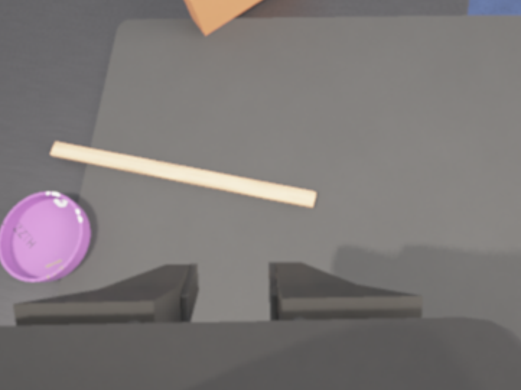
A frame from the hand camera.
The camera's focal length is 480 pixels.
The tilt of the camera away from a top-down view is 19°.
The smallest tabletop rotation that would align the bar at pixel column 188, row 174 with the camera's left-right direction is 14°.
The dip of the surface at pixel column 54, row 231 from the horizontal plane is 0°.
